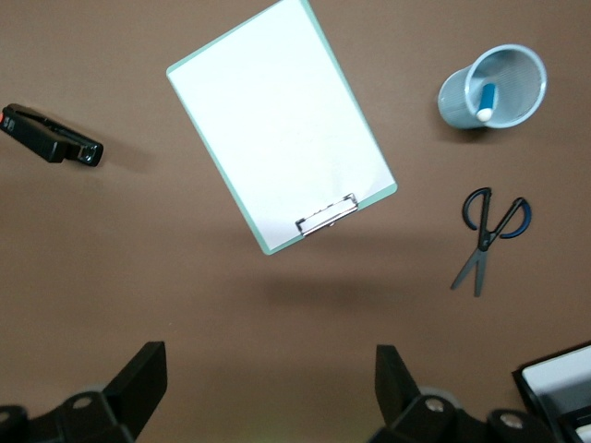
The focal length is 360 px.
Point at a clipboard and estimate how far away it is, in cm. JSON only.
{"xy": [265, 94], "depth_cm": 50.9}
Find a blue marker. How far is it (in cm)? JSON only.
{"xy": [485, 110], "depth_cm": 38.7}
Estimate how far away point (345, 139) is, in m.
0.512
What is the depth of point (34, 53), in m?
0.519
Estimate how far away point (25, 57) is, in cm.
52.1
